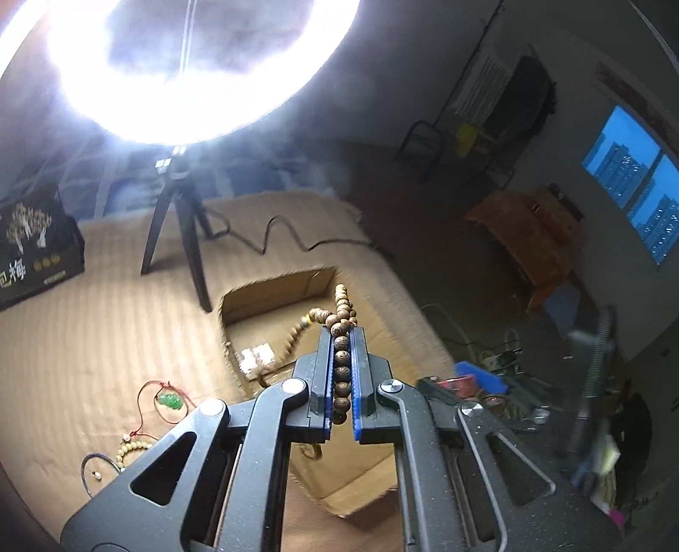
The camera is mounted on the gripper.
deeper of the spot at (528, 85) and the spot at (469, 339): The spot at (528, 85)
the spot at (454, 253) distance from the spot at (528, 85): 1.63m
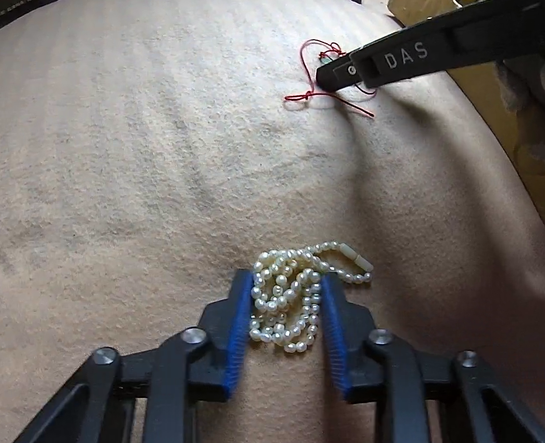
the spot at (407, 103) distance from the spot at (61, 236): 0.22m
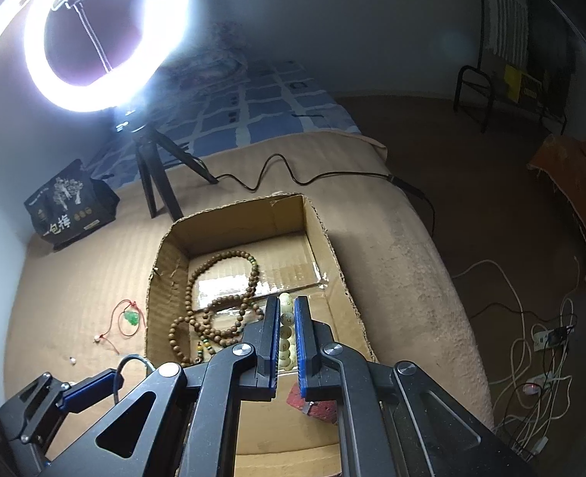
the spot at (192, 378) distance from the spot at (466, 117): 1.85m
